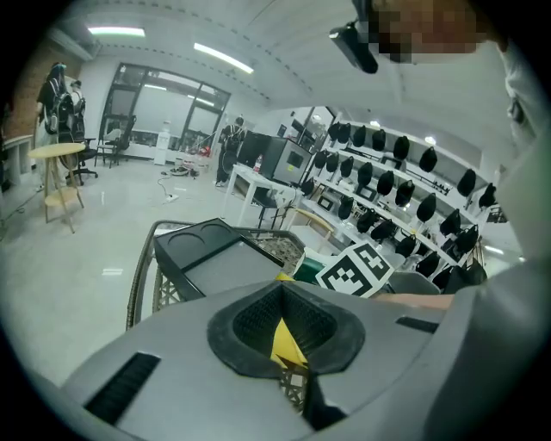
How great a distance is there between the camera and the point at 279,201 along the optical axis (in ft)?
4.865

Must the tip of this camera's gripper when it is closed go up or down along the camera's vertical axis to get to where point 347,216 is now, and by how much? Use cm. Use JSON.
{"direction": "up", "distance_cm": 7.7}

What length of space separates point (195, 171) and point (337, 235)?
3467 mm

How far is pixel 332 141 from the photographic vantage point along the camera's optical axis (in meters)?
1.517

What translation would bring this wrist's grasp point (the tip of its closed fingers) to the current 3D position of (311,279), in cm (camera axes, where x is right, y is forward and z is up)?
(9.8, 27.8, -14.1)

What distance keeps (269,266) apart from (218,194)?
8.115ft

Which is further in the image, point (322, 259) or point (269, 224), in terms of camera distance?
point (269, 224)

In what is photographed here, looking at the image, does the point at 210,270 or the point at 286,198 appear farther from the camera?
the point at 286,198

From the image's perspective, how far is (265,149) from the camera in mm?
1435

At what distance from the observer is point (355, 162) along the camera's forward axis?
4.324 ft

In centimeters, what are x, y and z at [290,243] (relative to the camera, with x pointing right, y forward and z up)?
(5.9, 61.4, -11.8)

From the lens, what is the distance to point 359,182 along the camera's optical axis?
123.9cm

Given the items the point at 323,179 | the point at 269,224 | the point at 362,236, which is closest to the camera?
the point at 362,236

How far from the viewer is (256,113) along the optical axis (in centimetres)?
347.3

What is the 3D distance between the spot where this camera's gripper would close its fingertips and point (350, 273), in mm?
95

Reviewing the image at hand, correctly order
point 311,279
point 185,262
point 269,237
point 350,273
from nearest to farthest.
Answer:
1. point 350,273
2. point 185,262
3. point 311,279
4. point 269,237

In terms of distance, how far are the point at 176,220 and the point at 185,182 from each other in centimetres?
142.7

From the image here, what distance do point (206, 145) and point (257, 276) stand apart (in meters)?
4.469

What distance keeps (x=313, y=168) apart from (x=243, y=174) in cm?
95.2

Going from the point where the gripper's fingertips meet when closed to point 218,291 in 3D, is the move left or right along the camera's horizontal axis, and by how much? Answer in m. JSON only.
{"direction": "left", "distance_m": 0.119}

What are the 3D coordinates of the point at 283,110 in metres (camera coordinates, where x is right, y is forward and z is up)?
(0.194, 3.846, 3.861)

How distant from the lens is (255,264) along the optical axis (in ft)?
1.026

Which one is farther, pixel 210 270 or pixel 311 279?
pixel 311 279

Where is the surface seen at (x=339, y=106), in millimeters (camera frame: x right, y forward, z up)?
(1302, 2092, 2391)

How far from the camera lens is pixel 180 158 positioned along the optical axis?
2.929 meters

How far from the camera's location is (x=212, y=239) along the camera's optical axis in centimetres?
30.1

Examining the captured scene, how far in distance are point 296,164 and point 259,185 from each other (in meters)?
0.510
